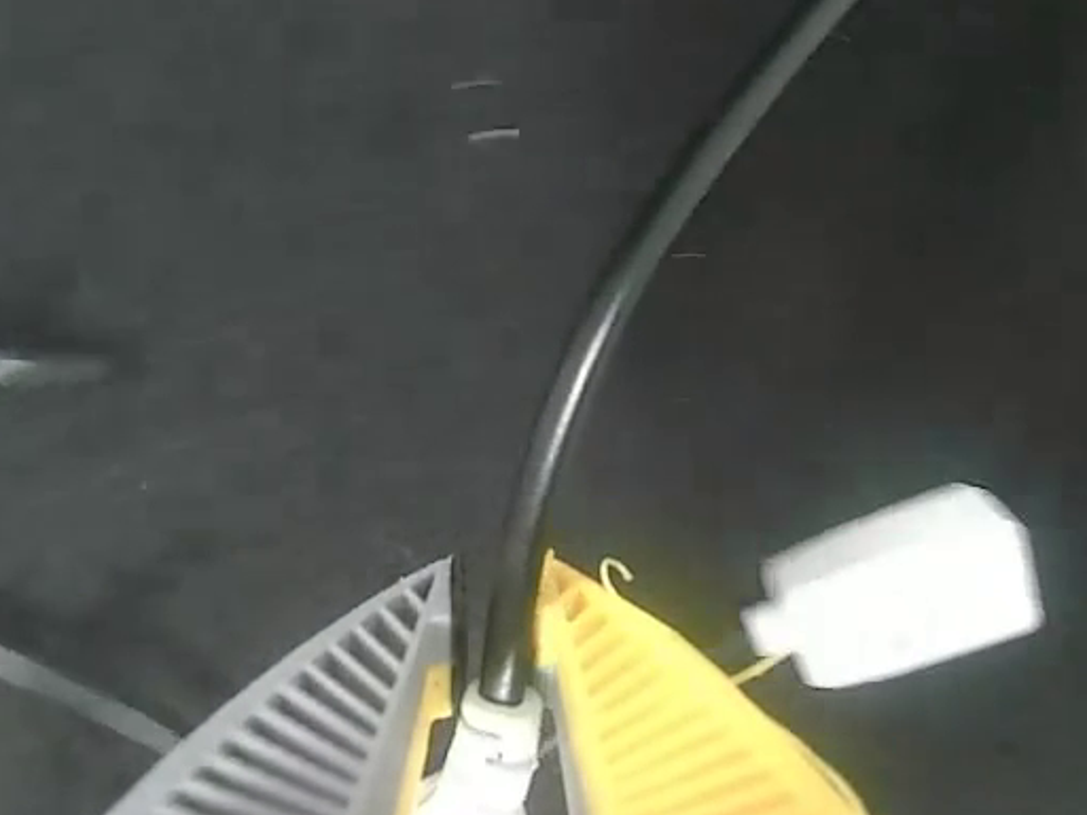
**Question:** In this picture, how far from the camera is the white outlet socket near 903,585, in centimetres? Leave out the unit.
**Answer:** 21.4

**Question:** From the image, estimate how long the white outlet socket near 903,585 really is. (Unit: centimetres) Leave out the unit.
**Answer:** 6.6

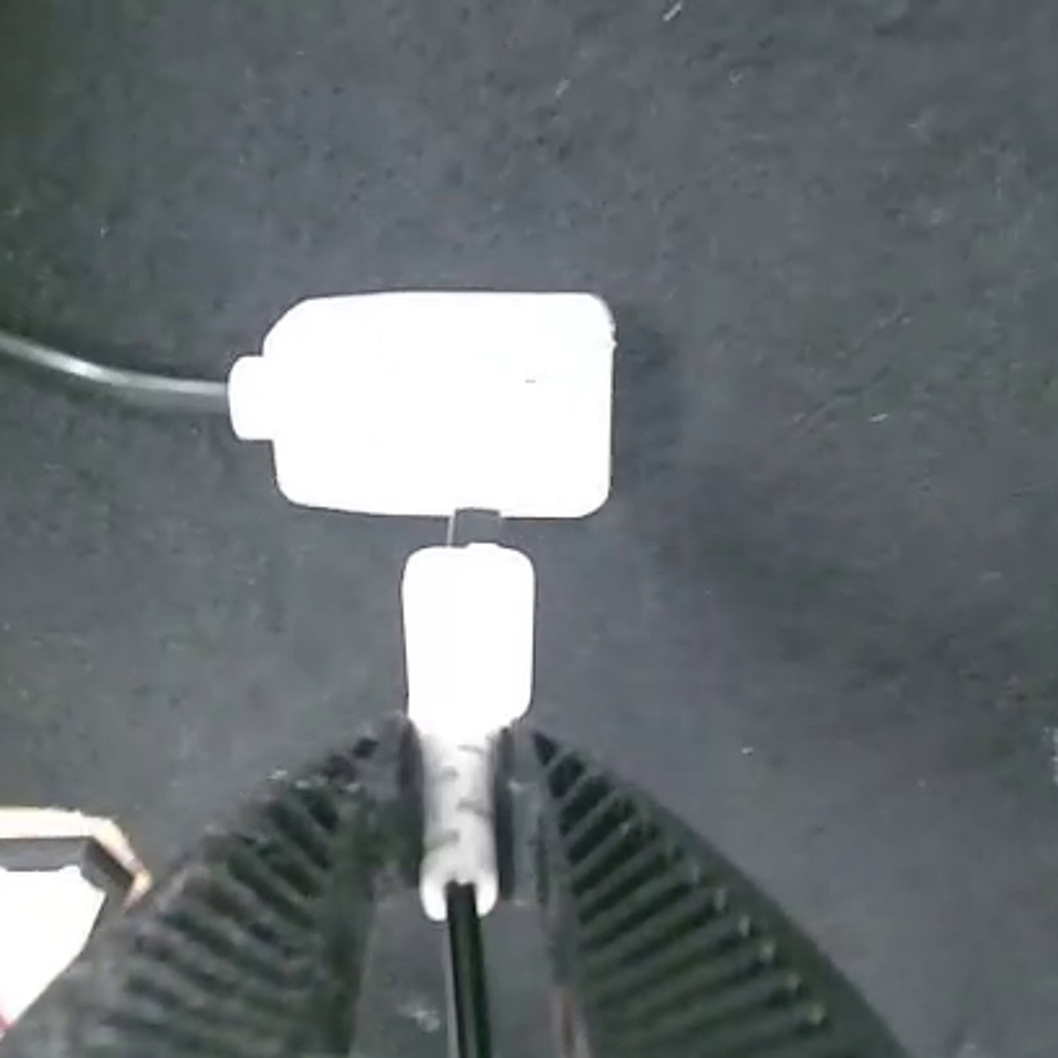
**Question:** In this picture, how far from the camera is the white outlet socket near 441,404, in centimetres? Leave out the unit.
**Answer:** 16.7

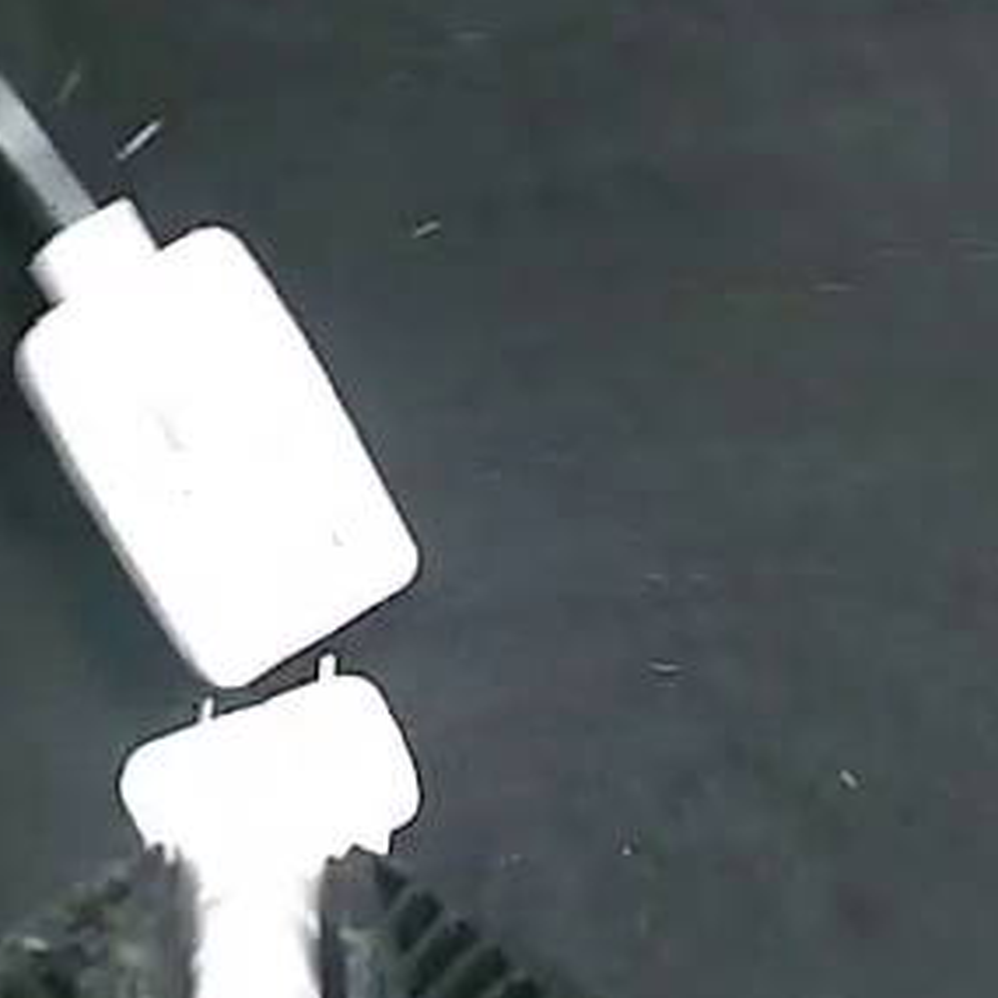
**Question:** In this picture, how far from the camera is the white two-prong plug near 274,793, in centimetres? Leave out the unit.
**Answer:** 13.8

